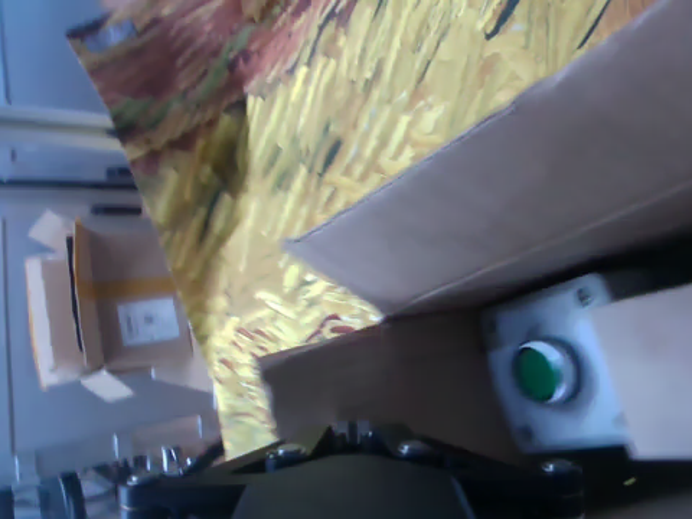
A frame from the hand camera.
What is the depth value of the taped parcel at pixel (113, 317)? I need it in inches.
roughly 62.7 in
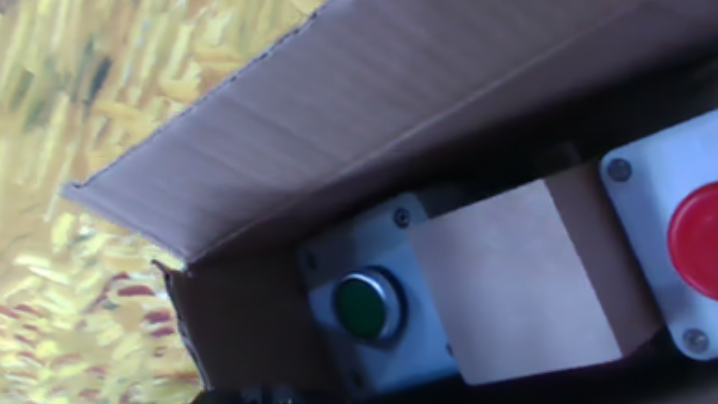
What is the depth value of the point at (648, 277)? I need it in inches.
roughly 10.9 in
